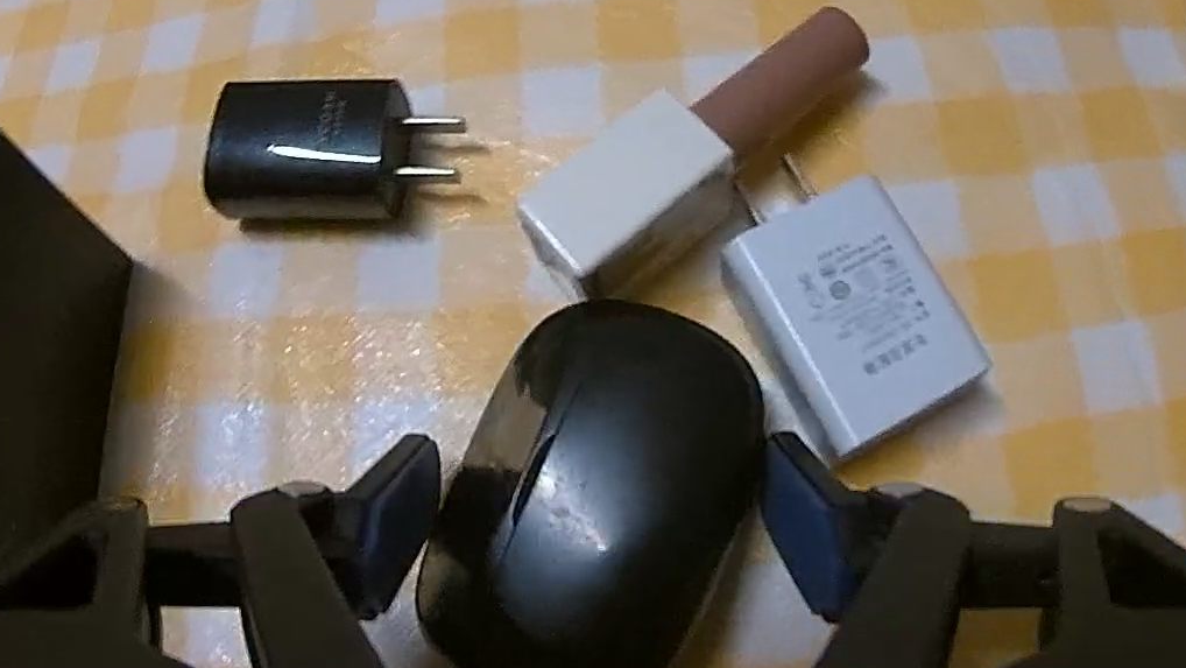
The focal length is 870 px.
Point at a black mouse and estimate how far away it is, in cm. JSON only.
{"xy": [588, 525], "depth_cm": 12.2}
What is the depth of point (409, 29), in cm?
21.8
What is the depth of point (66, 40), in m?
0.23
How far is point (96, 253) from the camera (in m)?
0.18
